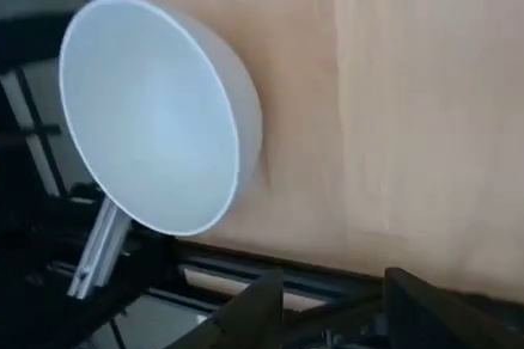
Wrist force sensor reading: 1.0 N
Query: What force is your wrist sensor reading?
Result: My wrist force sensor is reading 1.0 N.
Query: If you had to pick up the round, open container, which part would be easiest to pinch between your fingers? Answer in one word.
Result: Rim
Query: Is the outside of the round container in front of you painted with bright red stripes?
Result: No, it is a plain pale colour with no stripes.
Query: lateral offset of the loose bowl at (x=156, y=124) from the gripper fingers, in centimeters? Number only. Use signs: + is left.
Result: +12.5
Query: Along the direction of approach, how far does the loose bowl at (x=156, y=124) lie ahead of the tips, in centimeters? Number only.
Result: 22.6
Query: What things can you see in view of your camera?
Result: I can see a white bowl, a light wooden surface, dark gripper fingers, and a black frame with a silvery metal bar.
